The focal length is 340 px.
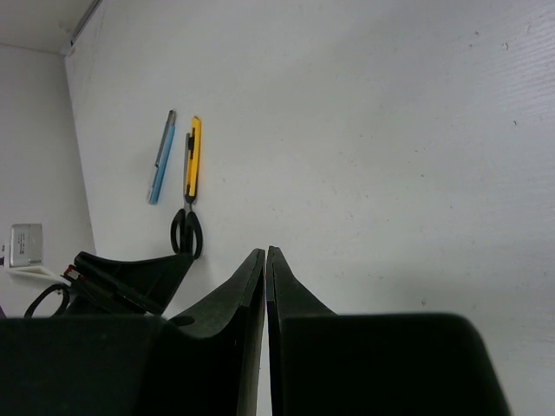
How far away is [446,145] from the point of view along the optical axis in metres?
0.223

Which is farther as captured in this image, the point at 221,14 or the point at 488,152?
the point at 221,14

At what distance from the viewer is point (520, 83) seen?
7.56 inches

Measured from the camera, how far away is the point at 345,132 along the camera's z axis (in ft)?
0.894

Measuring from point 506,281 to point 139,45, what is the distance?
0.513 meters

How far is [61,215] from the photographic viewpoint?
69.5 centimetres

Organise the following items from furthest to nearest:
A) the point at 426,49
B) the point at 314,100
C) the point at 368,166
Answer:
the point at 314,100, the point at 368,166, the point at 426,49

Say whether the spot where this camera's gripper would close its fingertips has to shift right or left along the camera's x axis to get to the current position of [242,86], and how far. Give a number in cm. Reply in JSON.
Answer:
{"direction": "left", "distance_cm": 3.2}

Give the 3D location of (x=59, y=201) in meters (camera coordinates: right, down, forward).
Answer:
(-0.451, -0.018, 0.696)

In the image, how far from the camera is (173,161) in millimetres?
450

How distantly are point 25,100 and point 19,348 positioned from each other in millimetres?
843

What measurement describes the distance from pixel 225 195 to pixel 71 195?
1.642 ft

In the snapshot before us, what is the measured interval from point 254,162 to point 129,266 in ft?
0.548

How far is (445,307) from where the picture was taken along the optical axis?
0.235 metres

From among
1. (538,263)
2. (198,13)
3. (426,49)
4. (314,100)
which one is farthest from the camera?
(198,13)

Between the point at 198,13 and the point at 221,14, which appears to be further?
the point at 198,13

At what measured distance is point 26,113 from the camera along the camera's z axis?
26.72 inches

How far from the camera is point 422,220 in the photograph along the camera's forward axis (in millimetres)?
239

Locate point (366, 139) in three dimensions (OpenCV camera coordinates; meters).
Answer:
(0.066, -0.054, 0.261)

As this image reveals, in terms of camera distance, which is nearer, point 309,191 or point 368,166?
point 368,166

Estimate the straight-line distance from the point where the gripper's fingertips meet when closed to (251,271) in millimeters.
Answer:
38

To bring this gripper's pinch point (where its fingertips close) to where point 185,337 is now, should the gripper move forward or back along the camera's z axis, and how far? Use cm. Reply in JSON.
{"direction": "back", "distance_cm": 11.0}

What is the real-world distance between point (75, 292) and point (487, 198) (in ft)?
1.148

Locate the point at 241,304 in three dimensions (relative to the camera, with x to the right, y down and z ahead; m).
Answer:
(-0.009, 0.023, 0.085)

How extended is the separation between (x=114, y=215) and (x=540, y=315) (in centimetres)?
60.2

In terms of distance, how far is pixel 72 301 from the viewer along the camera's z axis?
1.081 ft

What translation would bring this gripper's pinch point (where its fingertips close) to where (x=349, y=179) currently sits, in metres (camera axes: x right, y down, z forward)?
(0.062, -0.044, 0.125)
